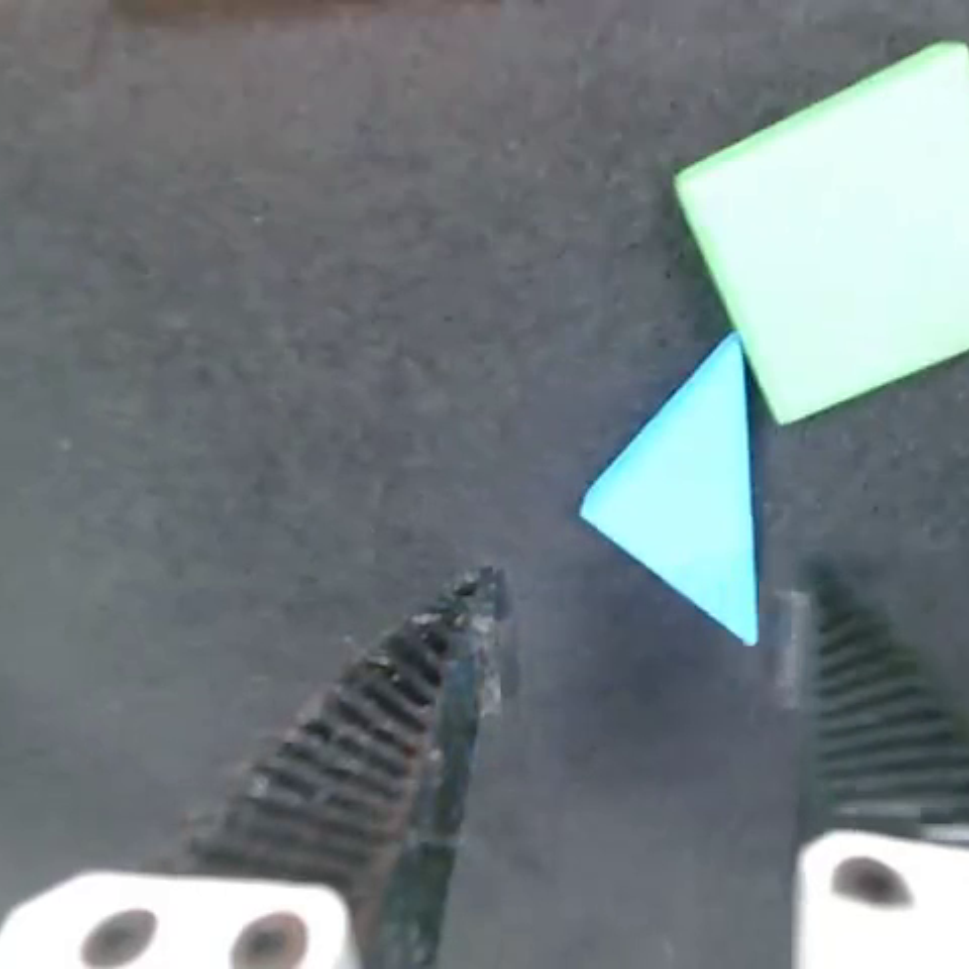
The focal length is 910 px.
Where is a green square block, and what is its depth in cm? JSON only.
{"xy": [854, 227], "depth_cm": 11.4}
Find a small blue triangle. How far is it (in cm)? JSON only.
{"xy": [671, 499], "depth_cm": 13.0}
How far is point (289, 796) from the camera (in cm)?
8.8
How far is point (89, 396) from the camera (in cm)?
13.2
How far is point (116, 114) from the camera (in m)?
0.12
